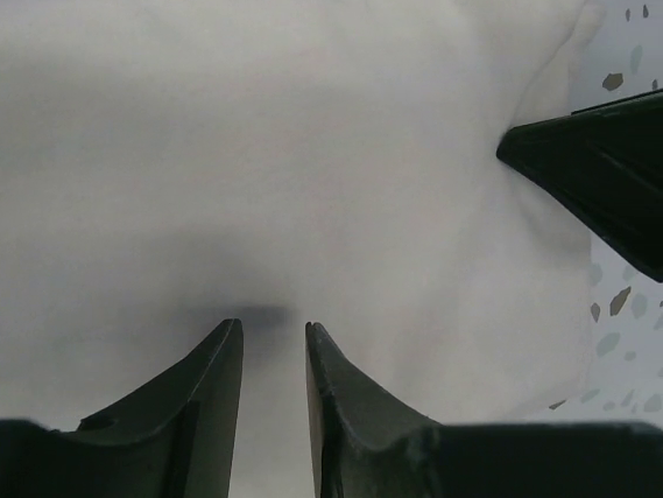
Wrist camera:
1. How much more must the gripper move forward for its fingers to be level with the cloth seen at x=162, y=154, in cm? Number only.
5.4
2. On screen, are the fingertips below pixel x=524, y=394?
no
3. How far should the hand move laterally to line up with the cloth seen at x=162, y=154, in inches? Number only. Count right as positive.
-1.6
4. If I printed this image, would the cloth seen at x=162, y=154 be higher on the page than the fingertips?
yes
